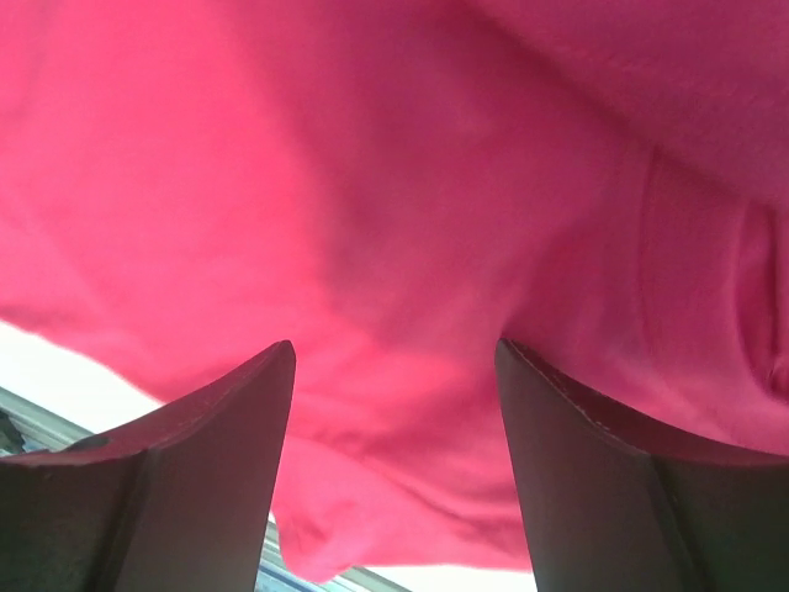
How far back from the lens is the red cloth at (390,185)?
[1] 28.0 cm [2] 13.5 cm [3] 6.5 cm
2
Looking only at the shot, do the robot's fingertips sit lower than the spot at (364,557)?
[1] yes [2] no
2
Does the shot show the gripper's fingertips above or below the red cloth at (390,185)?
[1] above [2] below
2
